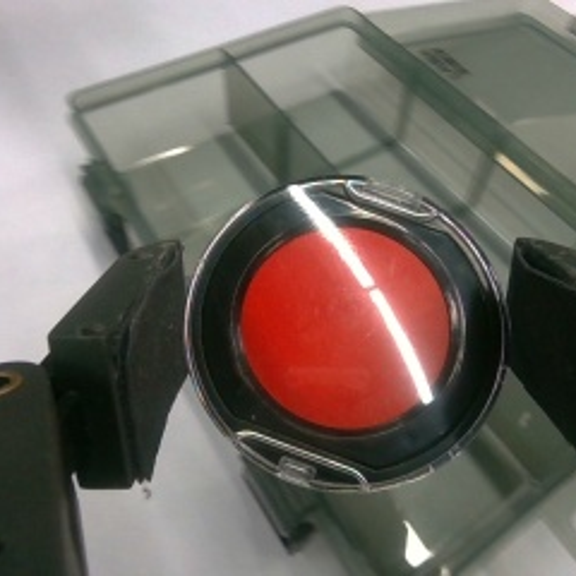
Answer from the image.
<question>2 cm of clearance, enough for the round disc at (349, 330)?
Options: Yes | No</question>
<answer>No</answer>
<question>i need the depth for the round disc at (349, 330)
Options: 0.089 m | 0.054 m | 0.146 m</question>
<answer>0.089 m</answer>
